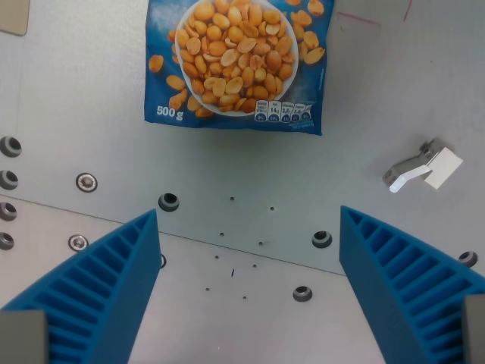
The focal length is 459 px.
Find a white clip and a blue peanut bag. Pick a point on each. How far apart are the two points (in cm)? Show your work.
White clip: pixel (421, 168), depth ≈ 37.7 cm
Blue peanut bag: pixel (236, 60), depth ≈ 32.9 cm
Gap across the image ≈ 16.7 cm
Depth gap = 37.7 - 32.9 = 4.8 cm
Straight-line distance = √(gap across the image² + depth gap²) = √(16.7² + 4.8²) = 17.4 cm
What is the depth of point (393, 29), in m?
0.349
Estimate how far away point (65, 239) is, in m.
0.422
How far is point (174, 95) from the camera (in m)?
0.348
